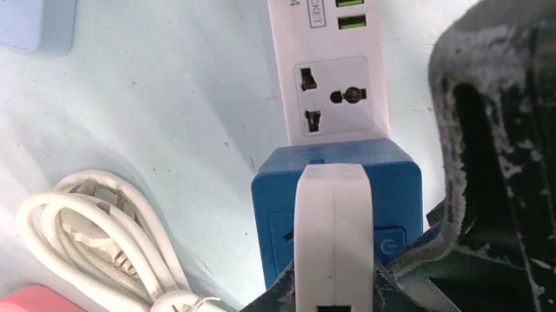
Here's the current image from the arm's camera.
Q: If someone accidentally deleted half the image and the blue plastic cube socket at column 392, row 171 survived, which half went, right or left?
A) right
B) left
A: B) left
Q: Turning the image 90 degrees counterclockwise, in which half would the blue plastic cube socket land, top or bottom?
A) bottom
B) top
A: B) top
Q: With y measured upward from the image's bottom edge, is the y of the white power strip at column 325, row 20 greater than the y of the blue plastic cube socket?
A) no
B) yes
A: B) yes
